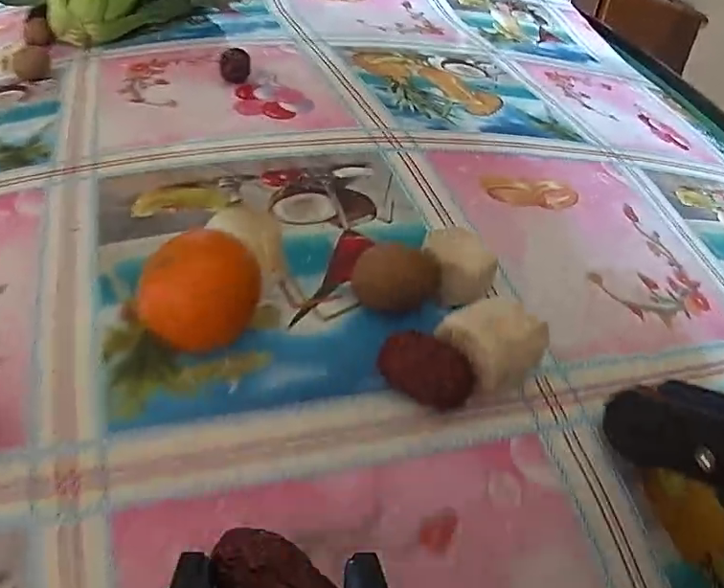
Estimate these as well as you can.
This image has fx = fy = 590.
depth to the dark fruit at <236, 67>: 288 mm
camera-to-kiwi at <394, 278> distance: 174 mm
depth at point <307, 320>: 177 mm
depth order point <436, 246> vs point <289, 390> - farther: point <436, 246>
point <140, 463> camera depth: 133 mm
